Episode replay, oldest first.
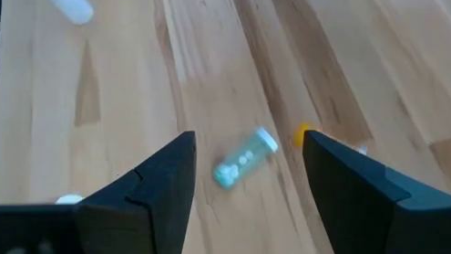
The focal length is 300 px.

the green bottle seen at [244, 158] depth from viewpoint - 28 cm
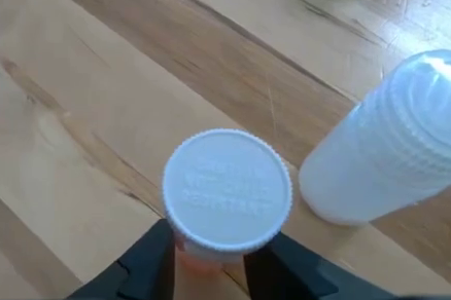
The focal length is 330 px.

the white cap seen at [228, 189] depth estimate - 7 cm
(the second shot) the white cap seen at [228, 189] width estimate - 3 cm
